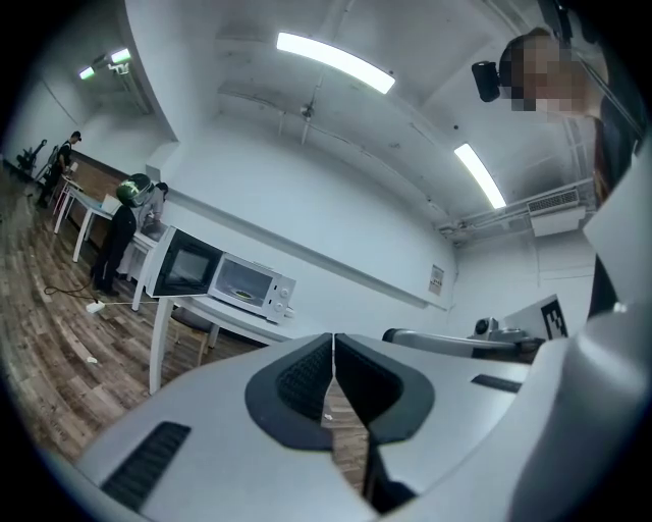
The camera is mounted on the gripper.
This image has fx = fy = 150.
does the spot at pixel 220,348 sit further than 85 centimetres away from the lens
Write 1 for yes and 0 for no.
1
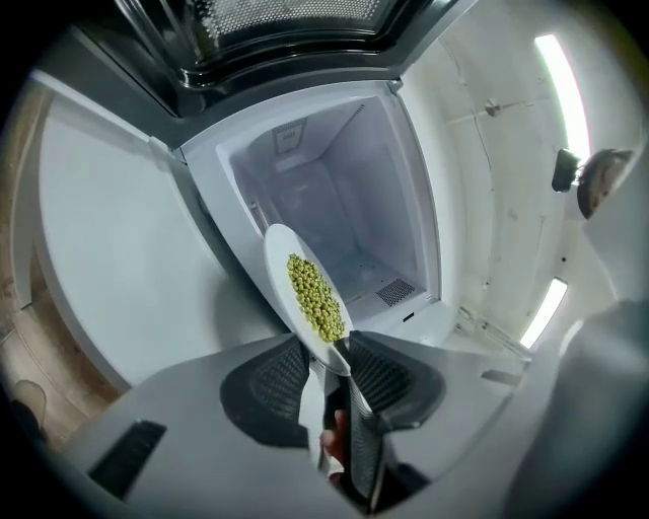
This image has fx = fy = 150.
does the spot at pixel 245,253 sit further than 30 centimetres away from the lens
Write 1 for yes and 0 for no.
0
